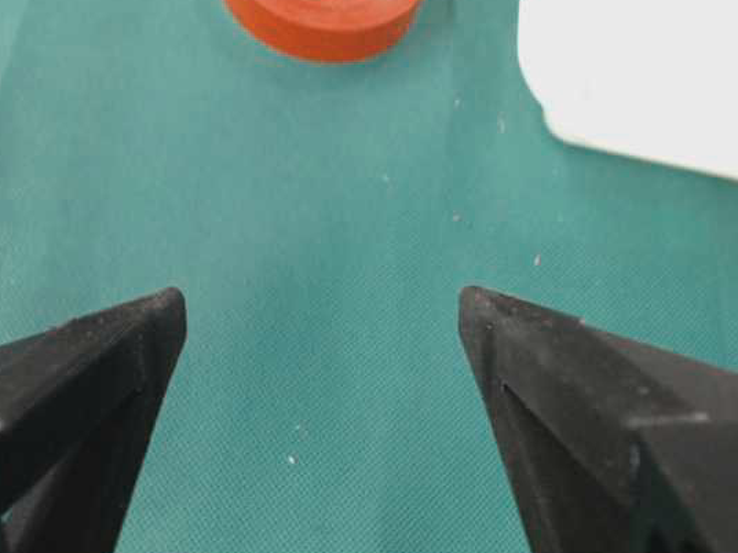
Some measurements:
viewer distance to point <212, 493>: 240 mm
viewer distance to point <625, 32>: 338 mm
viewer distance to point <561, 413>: 113 mm
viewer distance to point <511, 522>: 256 mm
